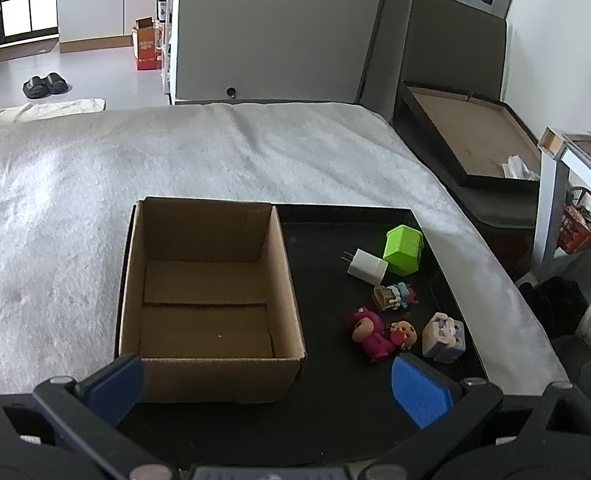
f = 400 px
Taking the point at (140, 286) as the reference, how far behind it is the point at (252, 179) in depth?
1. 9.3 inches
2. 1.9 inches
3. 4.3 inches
1
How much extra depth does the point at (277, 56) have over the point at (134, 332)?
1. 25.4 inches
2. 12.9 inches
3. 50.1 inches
3
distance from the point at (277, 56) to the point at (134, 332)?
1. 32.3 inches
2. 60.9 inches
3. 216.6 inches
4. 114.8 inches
2
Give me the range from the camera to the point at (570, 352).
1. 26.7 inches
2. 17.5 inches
1
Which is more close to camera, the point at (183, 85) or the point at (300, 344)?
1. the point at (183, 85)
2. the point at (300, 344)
2
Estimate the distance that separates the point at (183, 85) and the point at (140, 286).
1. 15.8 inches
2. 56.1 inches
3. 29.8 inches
2
